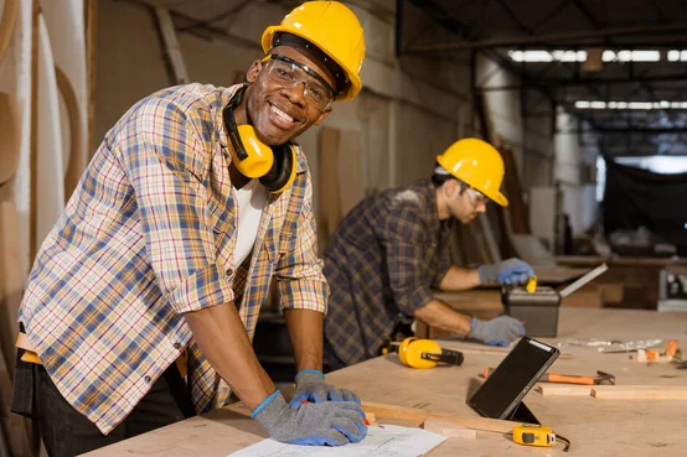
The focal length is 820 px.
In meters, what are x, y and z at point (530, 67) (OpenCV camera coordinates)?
(3.62, -3.12, 15.88)

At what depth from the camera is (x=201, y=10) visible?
20.6ft

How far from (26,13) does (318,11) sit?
2.16 meters

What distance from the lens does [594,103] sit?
810 inches

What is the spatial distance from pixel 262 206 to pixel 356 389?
1.93 ft

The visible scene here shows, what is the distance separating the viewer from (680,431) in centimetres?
185

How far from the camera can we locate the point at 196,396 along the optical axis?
2138mm

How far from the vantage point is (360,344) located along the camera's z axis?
3569mm

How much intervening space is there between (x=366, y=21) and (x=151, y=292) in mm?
7610

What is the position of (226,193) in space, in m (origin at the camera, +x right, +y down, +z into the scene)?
(-0.27, -0.08, 1.92)

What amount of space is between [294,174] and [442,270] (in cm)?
201

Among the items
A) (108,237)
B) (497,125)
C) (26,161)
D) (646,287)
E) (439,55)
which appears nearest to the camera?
(108,237)

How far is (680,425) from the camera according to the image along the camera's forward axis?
1915 mm

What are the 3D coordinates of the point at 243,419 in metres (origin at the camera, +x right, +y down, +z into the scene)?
(-0.23, 0.45, 1.91)

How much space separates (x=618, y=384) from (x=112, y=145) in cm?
153

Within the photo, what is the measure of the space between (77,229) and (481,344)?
69.1 inches

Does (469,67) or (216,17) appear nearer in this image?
(216,17)

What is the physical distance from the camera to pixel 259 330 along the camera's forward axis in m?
6.48

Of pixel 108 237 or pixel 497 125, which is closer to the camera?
pixel 108 237

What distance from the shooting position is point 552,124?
1969cm

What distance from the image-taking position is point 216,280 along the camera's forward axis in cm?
168

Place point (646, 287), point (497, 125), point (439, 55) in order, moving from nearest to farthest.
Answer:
1. point (646, 287)
2. point (439, 55)
3. point (497, 125)

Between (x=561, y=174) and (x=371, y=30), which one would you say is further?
(x=561, y=174)
